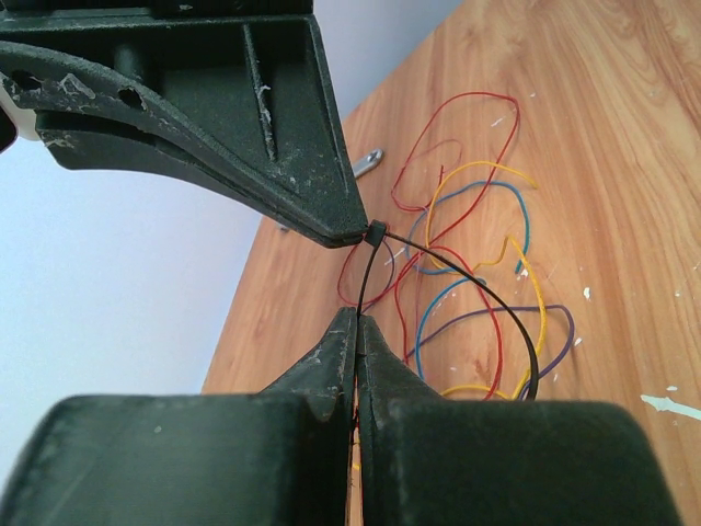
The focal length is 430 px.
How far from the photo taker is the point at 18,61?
4.90 inches

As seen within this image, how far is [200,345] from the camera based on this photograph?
67.8cm

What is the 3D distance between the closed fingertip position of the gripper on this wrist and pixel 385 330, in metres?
0.196

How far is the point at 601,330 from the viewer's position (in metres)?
0.203

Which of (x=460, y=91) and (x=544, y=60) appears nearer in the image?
(x=544, y=60)

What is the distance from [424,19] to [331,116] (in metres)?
0.601

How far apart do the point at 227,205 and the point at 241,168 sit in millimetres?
731

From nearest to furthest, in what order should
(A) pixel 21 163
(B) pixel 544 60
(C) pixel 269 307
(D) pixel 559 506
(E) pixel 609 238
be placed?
(D) pixel 559 506 → (E) pixel 609 238 → (B) pixel 544 60 → (C) pixel 269 307 → (A) pixel 21 163

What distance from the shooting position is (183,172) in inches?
5.95

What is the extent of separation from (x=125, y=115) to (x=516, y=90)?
31.7 cm

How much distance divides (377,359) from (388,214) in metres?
0.342

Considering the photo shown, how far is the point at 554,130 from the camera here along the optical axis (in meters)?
0.295

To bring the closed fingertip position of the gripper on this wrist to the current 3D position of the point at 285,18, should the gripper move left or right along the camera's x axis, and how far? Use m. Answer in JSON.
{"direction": "left", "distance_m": 0.023}

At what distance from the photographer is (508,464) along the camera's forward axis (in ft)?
0.103

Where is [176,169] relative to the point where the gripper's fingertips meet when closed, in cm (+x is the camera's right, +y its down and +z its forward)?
(-6.3, -5.3, 0.2)

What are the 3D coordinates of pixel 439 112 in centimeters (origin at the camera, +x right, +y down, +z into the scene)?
(8.7, -16.2, 44.8)

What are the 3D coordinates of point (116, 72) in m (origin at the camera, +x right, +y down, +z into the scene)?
(-0.072, -0.058, 0.127)

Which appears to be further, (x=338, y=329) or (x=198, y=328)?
(x=198, y=328)

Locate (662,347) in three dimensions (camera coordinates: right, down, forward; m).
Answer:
(0.129, 0.034, 0.179)

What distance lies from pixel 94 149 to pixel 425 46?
1.722 ft

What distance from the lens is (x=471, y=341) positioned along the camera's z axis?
0.265 m

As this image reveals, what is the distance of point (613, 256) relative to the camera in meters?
0.216

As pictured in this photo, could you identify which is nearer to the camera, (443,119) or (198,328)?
(443,119)

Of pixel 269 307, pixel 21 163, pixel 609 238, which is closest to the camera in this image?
pixel 609 238

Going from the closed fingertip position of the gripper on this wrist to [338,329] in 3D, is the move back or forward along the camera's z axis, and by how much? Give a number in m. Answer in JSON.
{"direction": "back", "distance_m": 0.028}

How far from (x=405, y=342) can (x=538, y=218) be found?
125 millimetres

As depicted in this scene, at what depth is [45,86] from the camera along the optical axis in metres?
0.131
